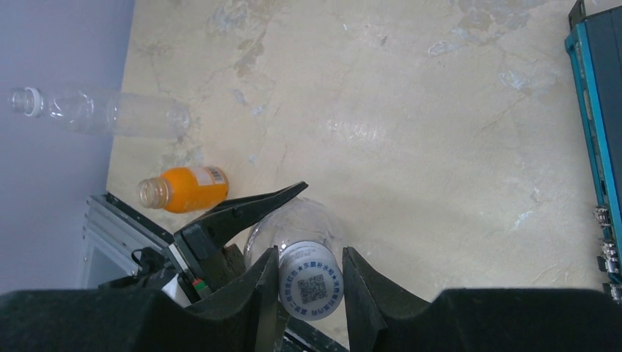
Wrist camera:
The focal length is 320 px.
(1) Suppose an object were set at the exact midpoint of the printed code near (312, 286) and the bottle near (188, 188). Would it show up right of the printed code in the image?
Solution: No
(2) Explaining to a person looking back at the camera: is the bottle near (188, 188) on their left or right relative to the printed code?
Solution: Right
(3) Should the photographer's focus distance for the printed code be set farther or nearer compared with that for the bottle near (188, 188)?
Solution: Nearer
(4) Were the two exactly the same model, which would appear bigger in this gripper's view, the bottle near (188, 188) or the printed code?
Solution: The printed code
